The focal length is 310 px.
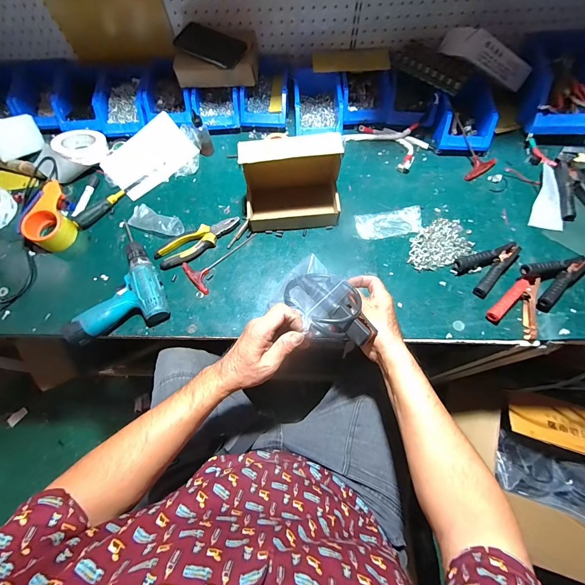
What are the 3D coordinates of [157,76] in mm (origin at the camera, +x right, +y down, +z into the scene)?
(-342, -546, 785)

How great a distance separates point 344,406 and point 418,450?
0.219 meters

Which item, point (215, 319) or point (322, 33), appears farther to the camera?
point (322, 33)

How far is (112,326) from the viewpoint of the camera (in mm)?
604

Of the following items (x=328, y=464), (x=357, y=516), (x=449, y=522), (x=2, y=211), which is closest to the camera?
(x=449, y=522)

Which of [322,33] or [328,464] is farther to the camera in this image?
[322,33]

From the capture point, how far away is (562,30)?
0.758 metres

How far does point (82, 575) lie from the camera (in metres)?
0.211

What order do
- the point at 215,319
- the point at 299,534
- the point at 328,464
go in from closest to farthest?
the point at 299,534
the point at 328,464
the point at 215,319

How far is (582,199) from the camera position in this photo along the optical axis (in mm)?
681

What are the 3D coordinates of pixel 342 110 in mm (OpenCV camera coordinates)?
(119, -435, 750)

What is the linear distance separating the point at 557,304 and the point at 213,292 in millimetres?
685

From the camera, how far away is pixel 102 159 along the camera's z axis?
758 mm

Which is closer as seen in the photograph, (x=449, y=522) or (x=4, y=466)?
(x=449, y=522)

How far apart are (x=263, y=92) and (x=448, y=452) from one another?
0.876 meters

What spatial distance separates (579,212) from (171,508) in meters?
0.909

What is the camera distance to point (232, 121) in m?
0.794

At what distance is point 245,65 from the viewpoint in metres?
0.723

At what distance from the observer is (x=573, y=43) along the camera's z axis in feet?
2.469

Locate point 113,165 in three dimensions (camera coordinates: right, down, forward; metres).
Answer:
(-0.445, -0.317, 0.761)

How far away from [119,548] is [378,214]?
0.683 m

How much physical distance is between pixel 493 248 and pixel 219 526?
2.235ft

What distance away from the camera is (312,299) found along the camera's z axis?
453mm
